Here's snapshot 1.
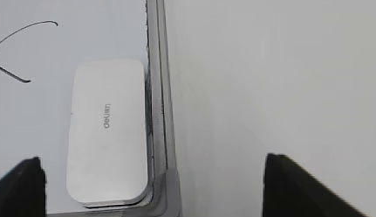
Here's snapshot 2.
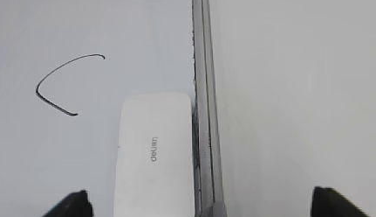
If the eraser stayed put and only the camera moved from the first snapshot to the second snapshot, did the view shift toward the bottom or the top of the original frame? the top
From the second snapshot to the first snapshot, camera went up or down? down
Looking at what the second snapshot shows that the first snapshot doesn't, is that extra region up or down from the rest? up
